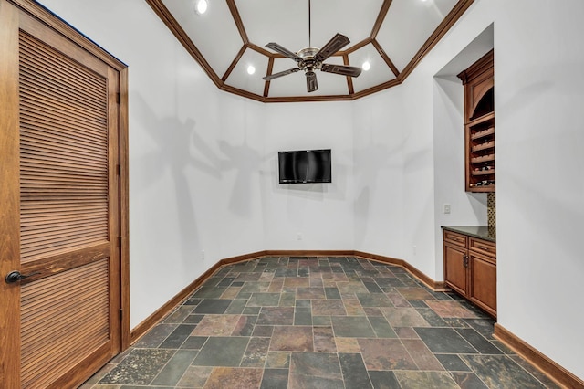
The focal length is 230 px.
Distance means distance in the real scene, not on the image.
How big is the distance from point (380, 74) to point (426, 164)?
1850mm

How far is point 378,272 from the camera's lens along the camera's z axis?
3723mm

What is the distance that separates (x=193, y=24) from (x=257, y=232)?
340 centimetres

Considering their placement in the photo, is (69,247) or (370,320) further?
(370,320)

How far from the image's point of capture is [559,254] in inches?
62.1

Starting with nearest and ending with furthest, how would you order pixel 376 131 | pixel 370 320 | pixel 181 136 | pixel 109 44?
pixel 109 44 → pixel 370 320 → pixel 181 136 → pixel 376 131

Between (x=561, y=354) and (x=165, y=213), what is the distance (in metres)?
3.48

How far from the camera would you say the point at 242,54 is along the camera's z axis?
12.1ft

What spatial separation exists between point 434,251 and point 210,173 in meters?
3.47

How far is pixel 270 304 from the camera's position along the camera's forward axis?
2.74m

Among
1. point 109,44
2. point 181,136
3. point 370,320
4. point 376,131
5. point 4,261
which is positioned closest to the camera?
point 4,261

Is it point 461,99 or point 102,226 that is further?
point 461,99

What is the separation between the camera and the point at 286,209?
474 centimetres

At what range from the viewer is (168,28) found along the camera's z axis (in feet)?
8.72

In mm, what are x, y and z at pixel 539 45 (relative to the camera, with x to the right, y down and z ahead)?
(1803, -1086, 1689)

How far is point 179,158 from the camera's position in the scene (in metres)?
2.89

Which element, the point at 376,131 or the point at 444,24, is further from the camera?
the point at 376,131

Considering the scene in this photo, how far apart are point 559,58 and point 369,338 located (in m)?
2.53

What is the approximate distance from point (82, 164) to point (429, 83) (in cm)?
391

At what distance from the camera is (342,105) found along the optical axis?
4691 millimetres

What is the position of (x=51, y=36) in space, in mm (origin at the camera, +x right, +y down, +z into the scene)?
(-1502, -983, 1450)

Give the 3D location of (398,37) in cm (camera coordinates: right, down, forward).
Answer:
(149, -219, 325)

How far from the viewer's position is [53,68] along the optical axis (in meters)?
1.47
